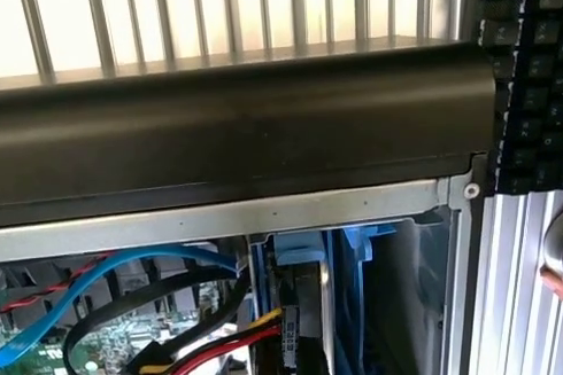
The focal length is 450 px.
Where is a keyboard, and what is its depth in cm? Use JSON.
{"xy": [562, 37], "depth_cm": 26.4}
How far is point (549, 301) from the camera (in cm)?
37.1
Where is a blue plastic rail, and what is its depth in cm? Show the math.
Pixel: (301, 245)
Edge pixels: (273, 250), (323, 245)
Apparent size = √((323 - 273)² + (250 - 245)²) = 50 px
Physical size ≈ 1.7 cm
Distance from the camera = focal length · physical size / apparent size = 450 · 1.7 / 50 = 15.3 cm
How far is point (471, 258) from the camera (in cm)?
14.8
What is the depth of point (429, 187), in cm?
13.8
